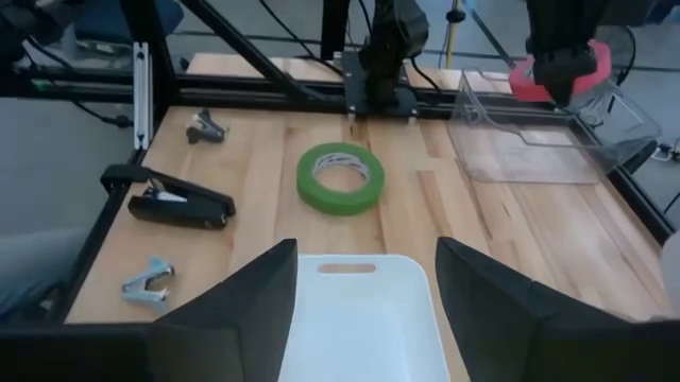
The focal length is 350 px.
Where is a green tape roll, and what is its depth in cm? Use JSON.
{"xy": [334, 202], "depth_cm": 44.3}
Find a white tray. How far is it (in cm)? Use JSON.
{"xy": [364, 339], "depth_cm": 34.7}
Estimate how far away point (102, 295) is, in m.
0.354
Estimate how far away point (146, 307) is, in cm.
35.0
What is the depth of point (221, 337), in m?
0.051
